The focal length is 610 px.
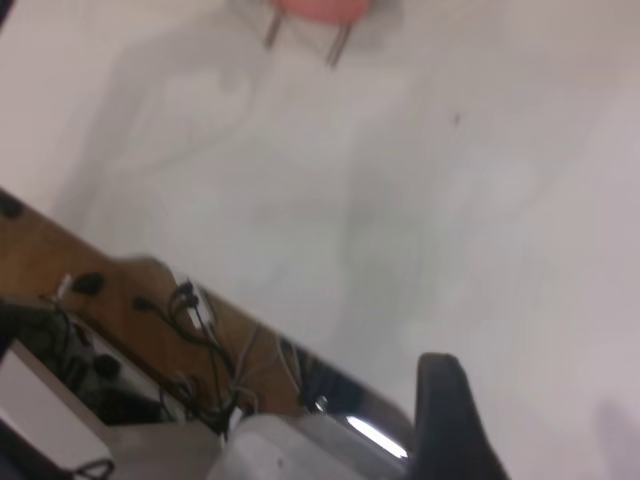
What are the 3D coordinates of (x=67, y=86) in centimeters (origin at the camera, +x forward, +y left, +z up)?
(78.3, 31.5, 20.3)

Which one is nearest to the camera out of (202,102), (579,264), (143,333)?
(579,264)

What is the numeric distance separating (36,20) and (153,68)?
0.853 feet

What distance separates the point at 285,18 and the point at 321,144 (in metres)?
0.16

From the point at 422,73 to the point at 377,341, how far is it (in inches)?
9.54

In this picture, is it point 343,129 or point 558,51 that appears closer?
point 558,51

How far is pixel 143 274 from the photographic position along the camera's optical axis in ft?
3.73

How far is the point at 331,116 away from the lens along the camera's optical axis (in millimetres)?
584

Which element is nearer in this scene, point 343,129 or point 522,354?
point 522,354

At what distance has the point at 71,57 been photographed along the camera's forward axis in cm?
79.3

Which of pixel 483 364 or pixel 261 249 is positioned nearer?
pixel 483 364

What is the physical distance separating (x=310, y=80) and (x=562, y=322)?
328mm

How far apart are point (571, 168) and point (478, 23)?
159 millimetres

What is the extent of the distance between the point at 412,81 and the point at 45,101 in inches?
19.81

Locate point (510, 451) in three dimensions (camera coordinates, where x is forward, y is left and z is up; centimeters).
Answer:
(44.4, -14.2, -14.9)

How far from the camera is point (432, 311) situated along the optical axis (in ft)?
1.62

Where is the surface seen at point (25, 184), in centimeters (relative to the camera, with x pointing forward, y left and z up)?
(77.7, 36.6, 7.7)

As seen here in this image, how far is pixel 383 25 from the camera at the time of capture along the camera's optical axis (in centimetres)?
58.0

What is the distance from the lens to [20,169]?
789 mm

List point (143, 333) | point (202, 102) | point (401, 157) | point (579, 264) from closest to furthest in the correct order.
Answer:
point (579, 264), point (401, 157), point (202, 102), point (143, 333)

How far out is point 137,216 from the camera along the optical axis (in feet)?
2.21

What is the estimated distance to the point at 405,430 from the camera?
0.48m

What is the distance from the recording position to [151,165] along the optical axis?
26.82 inches
